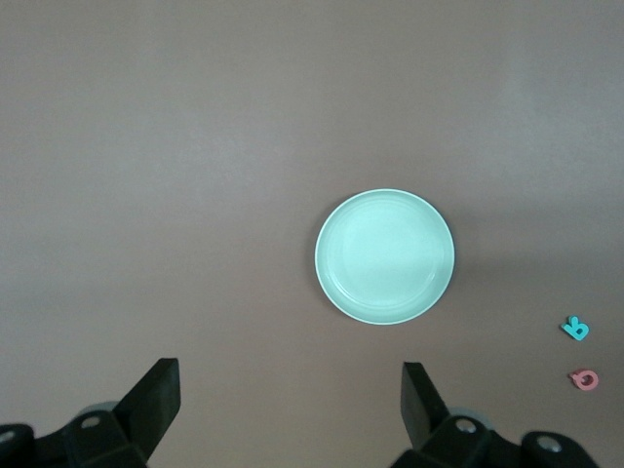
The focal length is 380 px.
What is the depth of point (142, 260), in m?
0.58
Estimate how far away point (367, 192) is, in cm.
52.9
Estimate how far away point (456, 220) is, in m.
0.56
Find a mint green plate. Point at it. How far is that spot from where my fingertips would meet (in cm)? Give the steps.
Where the fingertips would meet: pixel (291, 381), depth ≈ 16.4 cm
Mint green plate: pixel (384, 258), depth ≈ 56.5 cm
Ahead = object depth - fingertip depth = 56.5 - 16.4 = 40.1 cm
Right of the fingertips ≈ 11.4 cm
Down from the fingertips ≈ -3.1 cm
Straight-line distance = √(ahead² + right² + down²) = √(40.1² + 11.4² + (-3.1)²) = 41.8 cm
